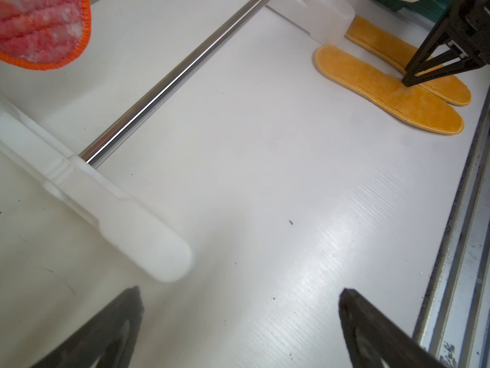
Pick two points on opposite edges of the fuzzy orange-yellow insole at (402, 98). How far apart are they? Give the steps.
Actual size ≈ 24.0 cm
Endpoints: (315, 55), (463, 129)
Size in the image = √((463 - 315)² + (129 - 55)²) = 165 px
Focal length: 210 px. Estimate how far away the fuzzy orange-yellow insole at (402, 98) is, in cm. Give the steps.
Distance = focal length · actual size / size in the image = 210 · 24.0 / 165 = 30.5 cm
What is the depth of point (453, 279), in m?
0.22
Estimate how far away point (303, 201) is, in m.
0.23
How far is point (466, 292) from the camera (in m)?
0.22
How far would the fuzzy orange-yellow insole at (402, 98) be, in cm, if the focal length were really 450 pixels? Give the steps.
Distance = focal length · actual size / size in the image = 450 · 24.0 / 165 = 65.5 cm
